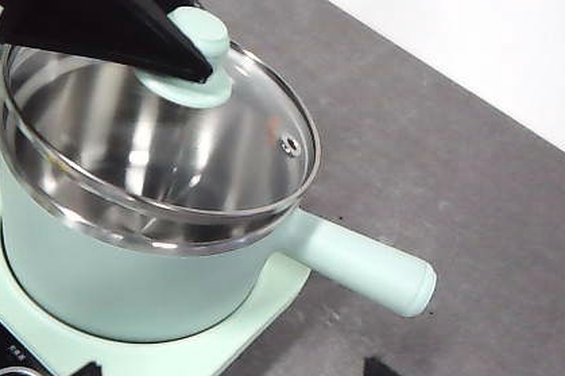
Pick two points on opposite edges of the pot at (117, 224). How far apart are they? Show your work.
Actual size ≈ 16.0 cm
Edge pixels: (193, 8), (225, 317)
Size in the image = √((225 - 193)² + (317 - 8)²) = 311 px
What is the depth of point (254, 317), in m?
0.353
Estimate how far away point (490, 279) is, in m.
0.506
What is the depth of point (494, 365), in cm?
44.9
